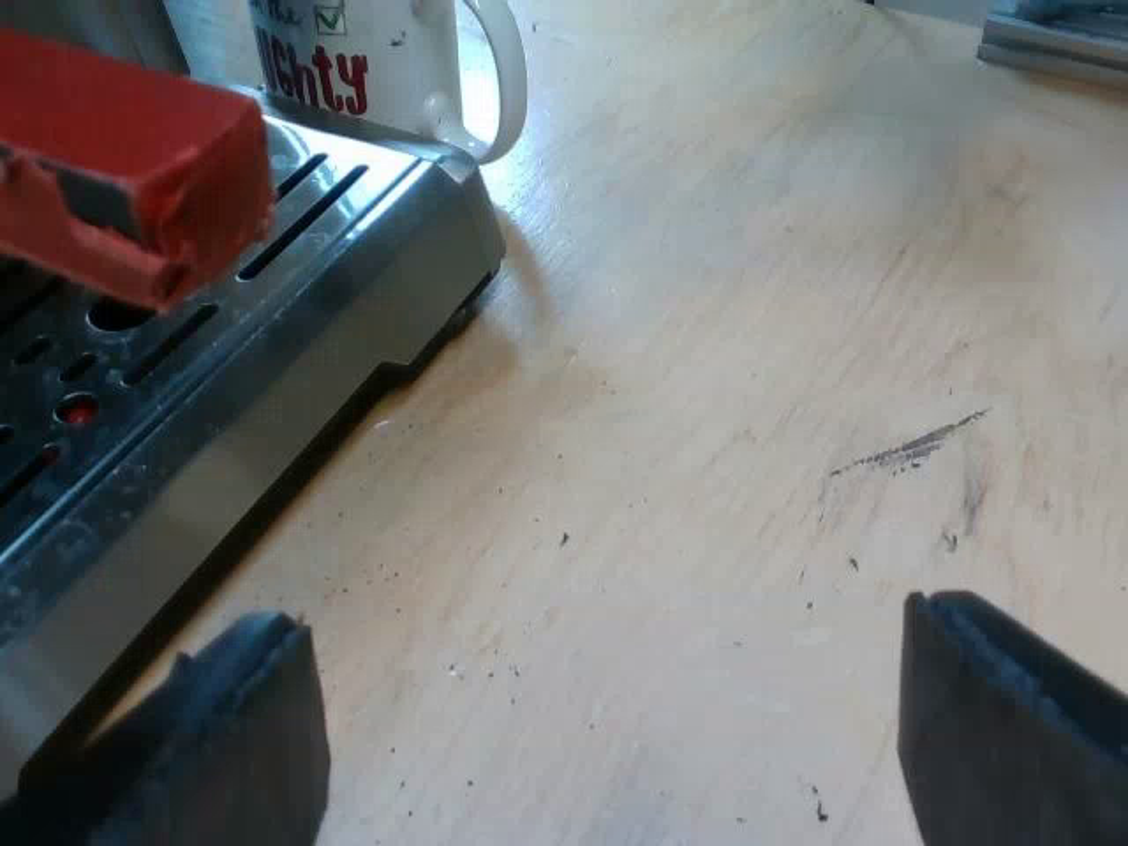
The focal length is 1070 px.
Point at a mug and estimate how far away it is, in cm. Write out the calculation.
Location: (374, 60)
Endpoints: (265, 81), (526, 81)
Size in the image = 526 - 265 = 261 px
Real size: about 10.7 cm
Depth = focal length * real size / size in the image = 1070 * 10.7 / 261 = 43.9 cm
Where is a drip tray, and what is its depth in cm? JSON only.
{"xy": [150, 427], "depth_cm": 27.1}
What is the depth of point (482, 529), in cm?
32.0
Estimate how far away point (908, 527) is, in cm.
32.2
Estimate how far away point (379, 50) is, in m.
0.40
